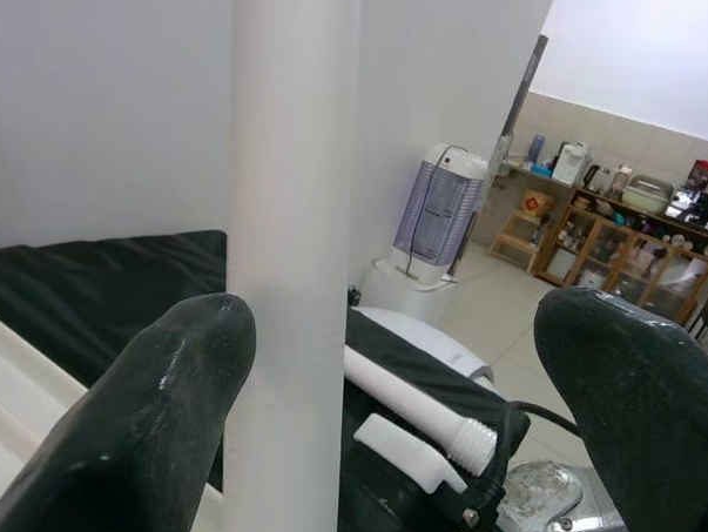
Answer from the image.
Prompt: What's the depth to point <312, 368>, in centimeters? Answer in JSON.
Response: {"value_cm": 11.3}

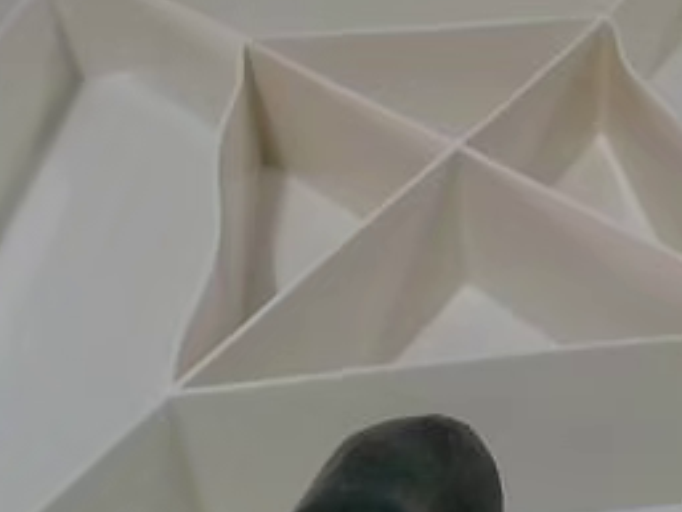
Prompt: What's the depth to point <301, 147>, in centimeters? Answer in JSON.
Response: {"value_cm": 30.7}

